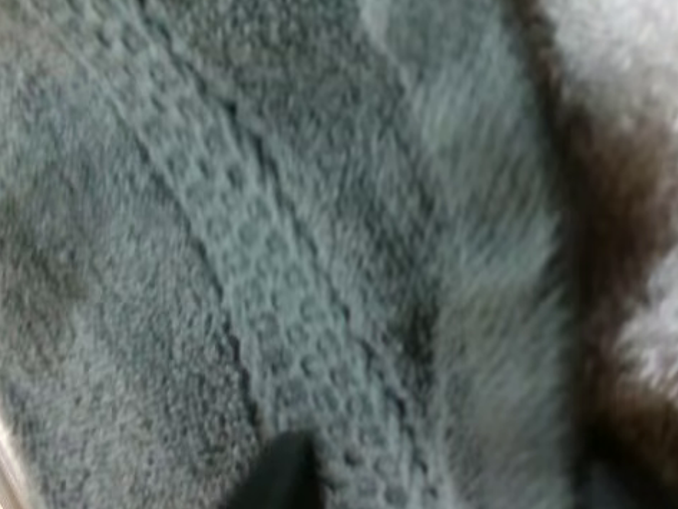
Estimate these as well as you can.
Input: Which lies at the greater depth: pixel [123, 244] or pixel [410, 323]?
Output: Pixel [123, 244]
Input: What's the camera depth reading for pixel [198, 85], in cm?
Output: About 13.4 centimetres
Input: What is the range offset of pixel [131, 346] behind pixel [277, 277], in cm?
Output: About 2.8 centimetres
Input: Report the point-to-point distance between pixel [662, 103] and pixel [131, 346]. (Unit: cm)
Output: About 10.5 centimetres
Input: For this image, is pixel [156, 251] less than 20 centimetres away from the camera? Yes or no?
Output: Yes
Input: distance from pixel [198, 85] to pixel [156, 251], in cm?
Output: About 3.2 centimetres
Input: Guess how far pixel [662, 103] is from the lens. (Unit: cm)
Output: About 9.7 centimetres
